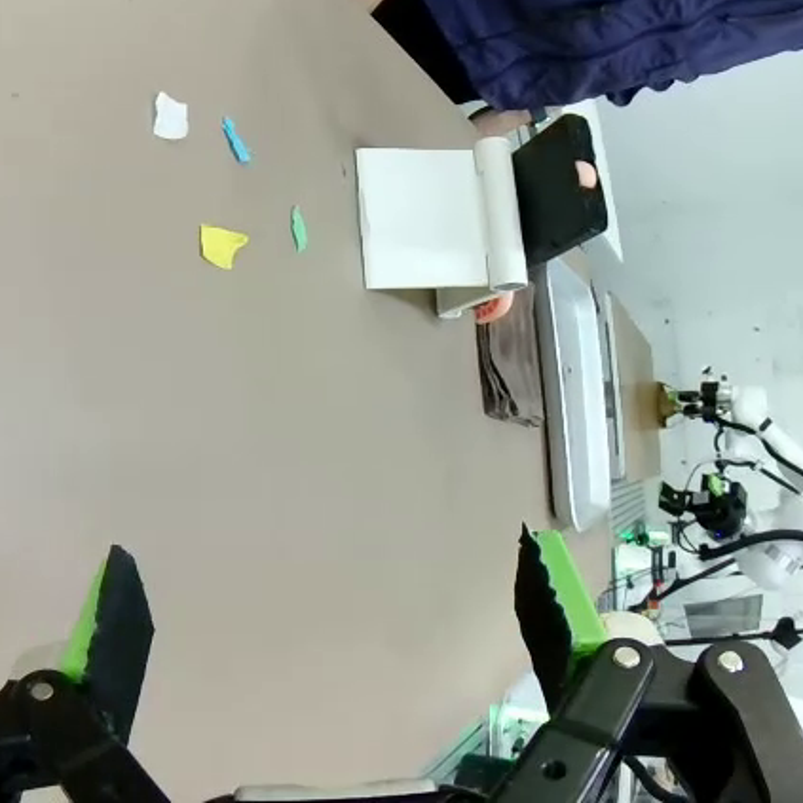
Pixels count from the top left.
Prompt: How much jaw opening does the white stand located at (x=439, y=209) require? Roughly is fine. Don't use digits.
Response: Eleven centimetres.

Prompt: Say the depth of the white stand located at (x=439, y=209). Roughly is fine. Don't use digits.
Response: Forty-six centimetres.

